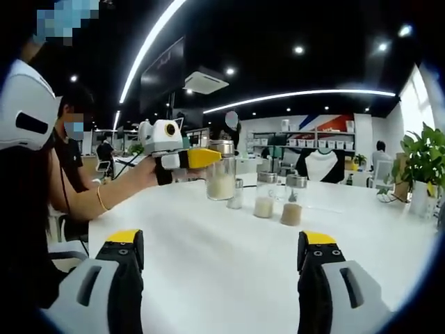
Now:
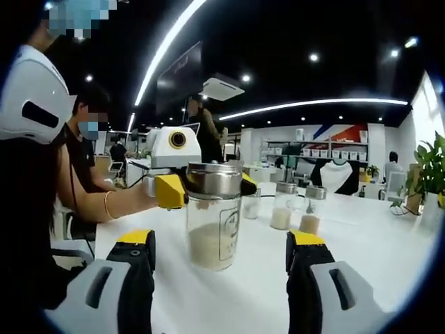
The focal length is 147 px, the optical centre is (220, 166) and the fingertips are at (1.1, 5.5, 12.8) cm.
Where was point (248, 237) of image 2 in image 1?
[233, 227]
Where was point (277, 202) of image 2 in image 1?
[259, 192]
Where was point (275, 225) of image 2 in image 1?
[258, 213]
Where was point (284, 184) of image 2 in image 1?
[265, 174]
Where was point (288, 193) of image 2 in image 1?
[269, 182]
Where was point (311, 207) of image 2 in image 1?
[293, 195]
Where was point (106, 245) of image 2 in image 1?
[98, 242]
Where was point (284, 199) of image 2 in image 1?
[265, 188]
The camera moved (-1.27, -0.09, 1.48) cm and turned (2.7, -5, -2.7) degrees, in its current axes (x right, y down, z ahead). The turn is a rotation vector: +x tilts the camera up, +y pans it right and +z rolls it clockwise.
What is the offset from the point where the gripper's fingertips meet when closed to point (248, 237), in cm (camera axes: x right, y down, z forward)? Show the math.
Match in image 1: (233, 227)
Lens distortion: small
With the camera's turn undone = (233, 227) rotated by (-2.7, 5, 2.7) degrees = (243, 237)
Disparity in x = 243 − 248 = -5 px, too small to triangulate
Estimated depth ≈ 29.9 cm
Right of the camera ≈ 6.3 cm
Down from the camera ≈ 15.9 cm
Offset = (right, down, depth) − fingertips = (6.3, 15.9, 29.9) − (1.1, 5.5, 12.8) = (5.2, 10.4, 17.1) cm
Would closing now pinch that exact spot? no
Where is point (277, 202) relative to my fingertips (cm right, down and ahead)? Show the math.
Match in image 1: (259, 192)
Lens distortion: small
With the camera's turn undone = (259, 192) rotated by (-2.7, 5, 2.7) degrees = (272, 202)
Disparity in x = 272 − 277 = -5 px, too small to triangulate
Estimated depth ≈ 34.5 cm
Right of the camera ≈ 14.5 cm
Down from the camera ≈ 9.1 cm
Offset = (right, down, depth) − fingertips = (14.5, 9.1, 34.5) − (1.1, 5.5, 12.8) = (13.4, 3.6, 21.7) cm
Would closing now pinch that exact spot? no
